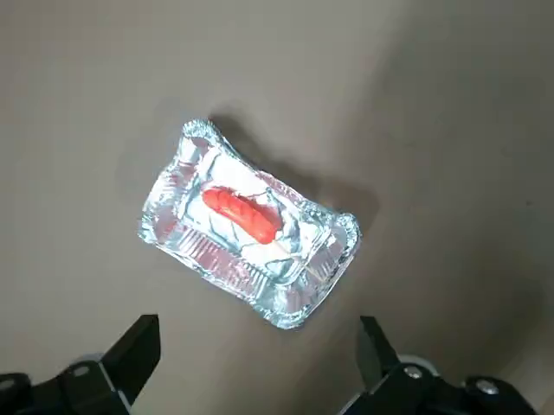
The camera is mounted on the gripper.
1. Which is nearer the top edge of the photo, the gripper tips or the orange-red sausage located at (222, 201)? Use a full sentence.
The orange-red sausage located at (222, 201) is closer to the top edge than the gripper tips.
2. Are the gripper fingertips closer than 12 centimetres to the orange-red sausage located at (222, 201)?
no
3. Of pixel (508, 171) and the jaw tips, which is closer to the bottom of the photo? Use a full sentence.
The jaw tips are closer to the bottom edge than pixel (508, 171).
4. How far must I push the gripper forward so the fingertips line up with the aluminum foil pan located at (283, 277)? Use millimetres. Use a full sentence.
Projected onto the approach axis, the distance from the fingertips to the aluminum foil pan located at (283, 277) comes to 247 millimetres.
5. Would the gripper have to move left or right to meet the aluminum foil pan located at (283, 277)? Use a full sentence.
To bring the tool in line with the aluminum foil pan located at (283, 277), nudge it right.
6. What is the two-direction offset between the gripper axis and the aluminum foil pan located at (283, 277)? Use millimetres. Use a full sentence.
The in-plane displacement from the gripper axis to the aluminum foil pan located at (283, 277) amounts to 10 millimetres right and 60 millimetres down.
